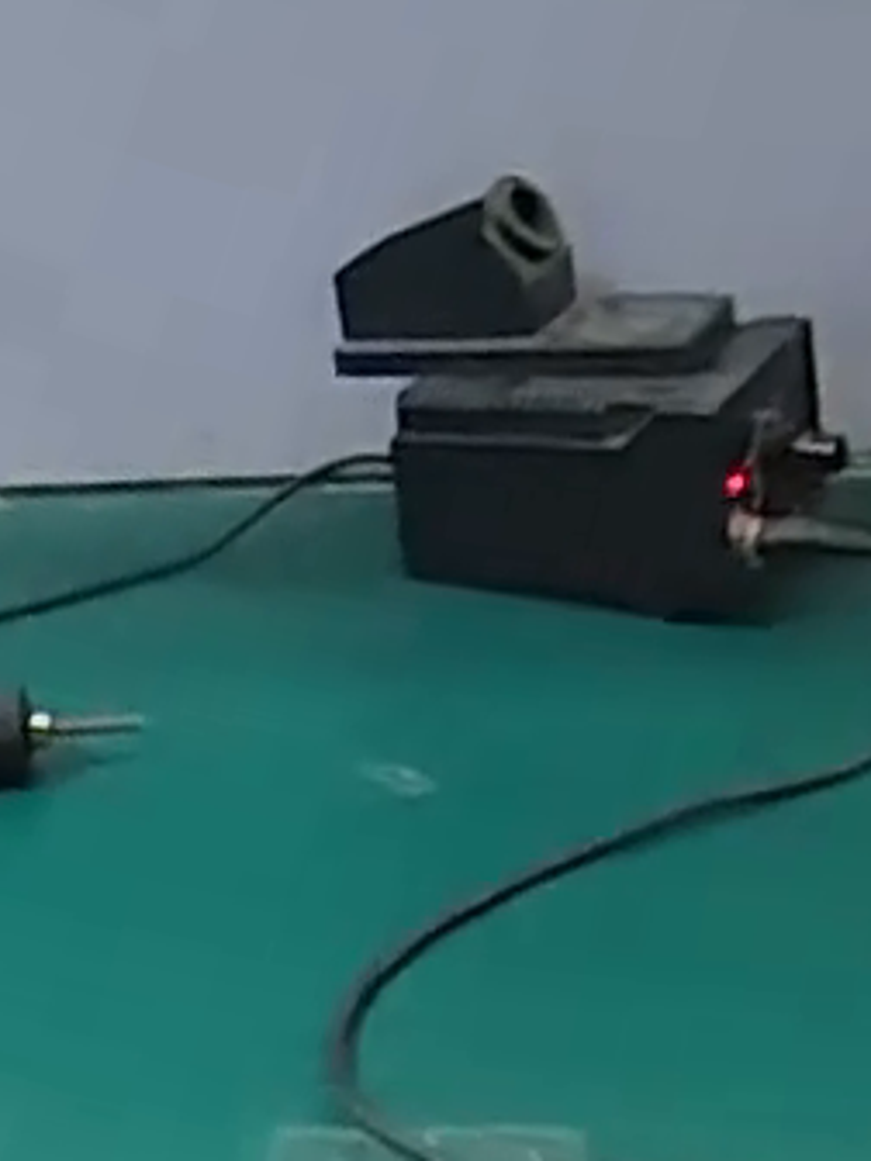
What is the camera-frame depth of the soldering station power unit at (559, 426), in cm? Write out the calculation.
Edges: (334, 365), (817, 365)
True span across the view ≈ 19.5 cm
Span in the image = 817 − 334 = 483 px
Focal length ≈ 2080 px
Depth = focal length × true span / span in the image = 2080 × 19.5 / 483 = 84.0 cm
